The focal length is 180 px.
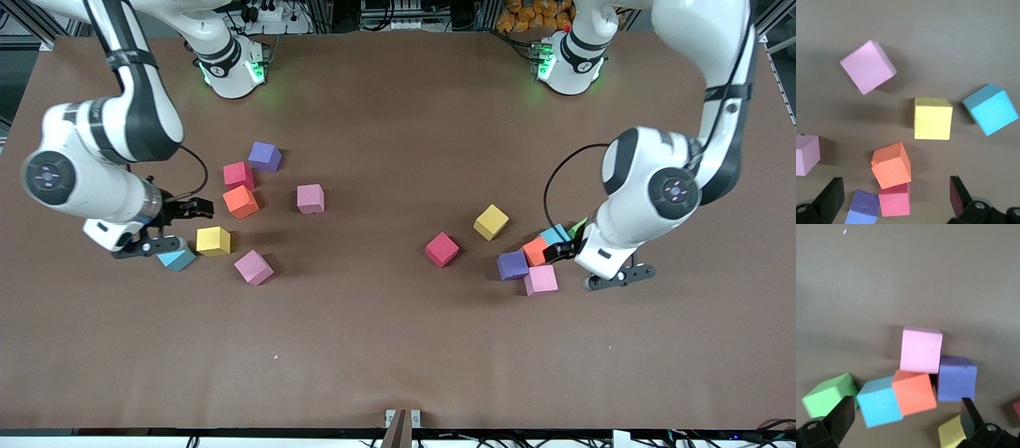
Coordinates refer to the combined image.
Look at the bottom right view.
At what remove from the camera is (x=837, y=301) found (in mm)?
332

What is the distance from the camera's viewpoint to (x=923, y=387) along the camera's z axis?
0.283 metres

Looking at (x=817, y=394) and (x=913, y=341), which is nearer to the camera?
(x=913, y=341)

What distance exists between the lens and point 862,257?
0.318 m

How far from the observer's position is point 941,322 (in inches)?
12.90

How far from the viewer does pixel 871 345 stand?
341 mm

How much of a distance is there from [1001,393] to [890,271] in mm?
311

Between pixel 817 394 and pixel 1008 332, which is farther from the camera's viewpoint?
pixel 1008 332

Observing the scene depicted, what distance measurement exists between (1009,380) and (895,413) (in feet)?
0.740

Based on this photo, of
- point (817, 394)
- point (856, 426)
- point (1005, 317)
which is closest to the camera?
point (817, 394)

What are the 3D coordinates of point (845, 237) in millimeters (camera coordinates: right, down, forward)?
(-106, -168, 315)

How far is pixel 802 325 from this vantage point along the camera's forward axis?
0.342 metres

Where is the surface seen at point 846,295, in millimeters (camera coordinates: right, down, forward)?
(-109, -73, 329)

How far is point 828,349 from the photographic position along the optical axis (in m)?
0.346

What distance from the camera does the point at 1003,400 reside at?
34.3 cm

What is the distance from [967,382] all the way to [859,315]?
0.717 feet

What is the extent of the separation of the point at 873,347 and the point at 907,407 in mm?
124
